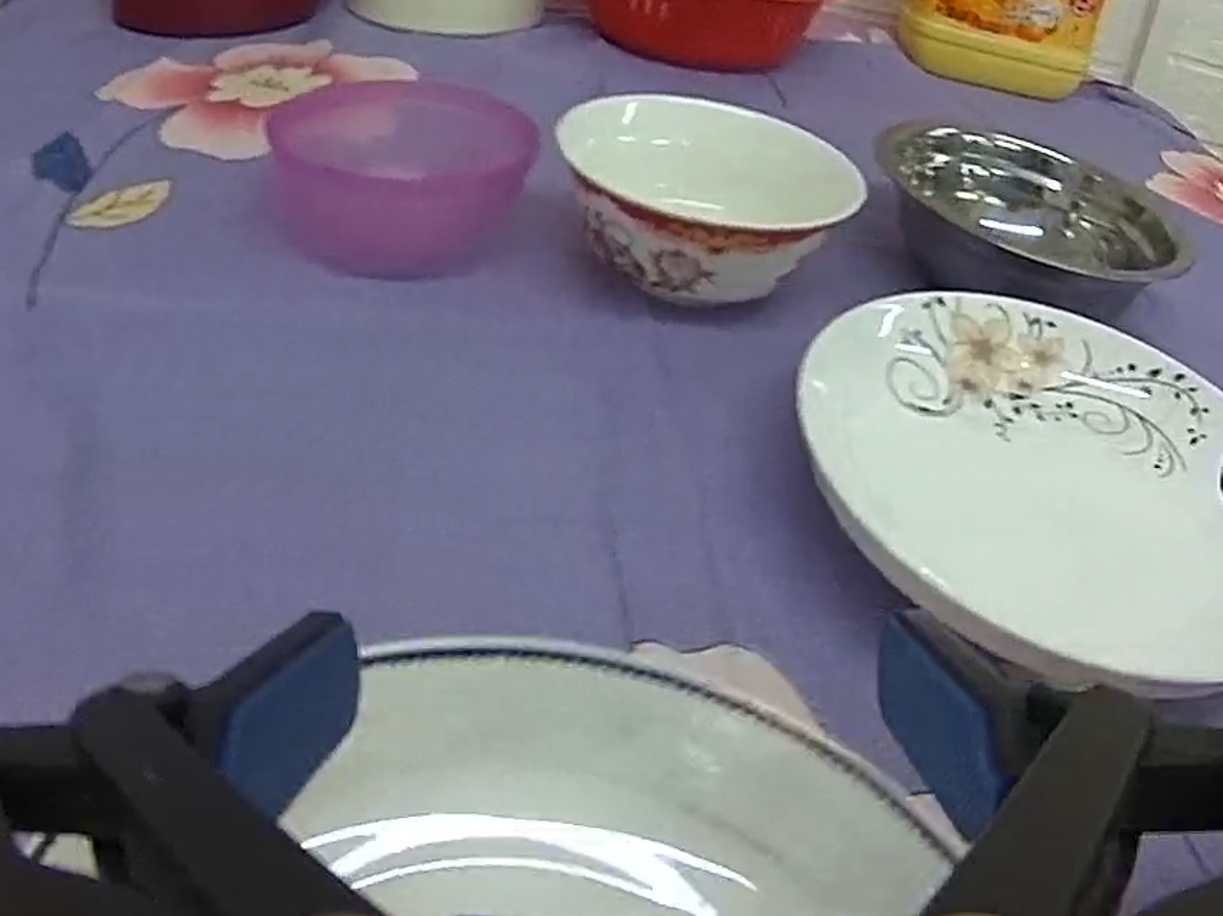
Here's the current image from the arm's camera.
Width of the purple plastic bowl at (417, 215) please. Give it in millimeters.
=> ~87mm.
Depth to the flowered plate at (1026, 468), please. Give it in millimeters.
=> ~337mm.
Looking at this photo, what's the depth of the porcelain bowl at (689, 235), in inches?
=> ~13.6in.
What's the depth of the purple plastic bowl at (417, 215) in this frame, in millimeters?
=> ~351mm.
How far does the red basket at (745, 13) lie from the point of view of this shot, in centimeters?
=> ~60.8cm.
